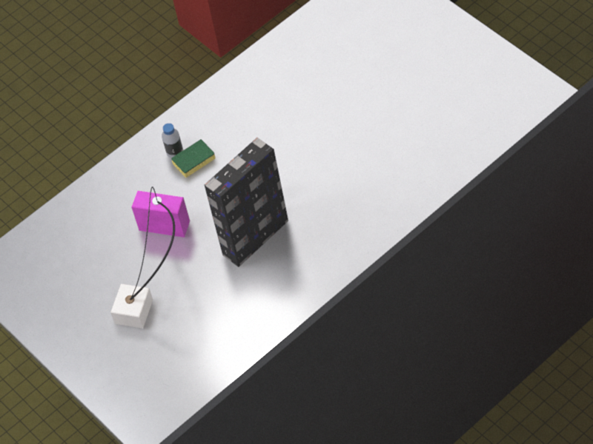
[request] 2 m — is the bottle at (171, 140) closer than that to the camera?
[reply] no
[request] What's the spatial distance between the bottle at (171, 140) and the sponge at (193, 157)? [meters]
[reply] Approximately 0.08 m.
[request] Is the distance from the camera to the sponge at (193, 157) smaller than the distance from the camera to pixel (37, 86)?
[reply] yes
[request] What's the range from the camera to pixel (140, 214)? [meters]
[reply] I'd say 4.64 m.
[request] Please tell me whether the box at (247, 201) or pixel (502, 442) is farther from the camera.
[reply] I'd go with pixel (502, 442).
